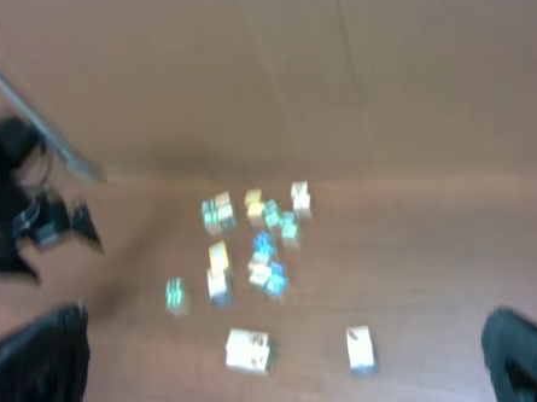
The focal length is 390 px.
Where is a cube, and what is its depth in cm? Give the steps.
Position in the image: (357, 335)
Edges: (357, 327), (364, 374)
Apparent size = sqrt((364 - 357)**2 + (374 - 327)**2) = 48 px
True size ~ 6.4 cm
Depth = focal length * true size / apparent size = 390 * 6.4 / 48 = 52.0 cm
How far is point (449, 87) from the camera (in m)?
0.583
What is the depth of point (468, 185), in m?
0.673
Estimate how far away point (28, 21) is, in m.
0.737
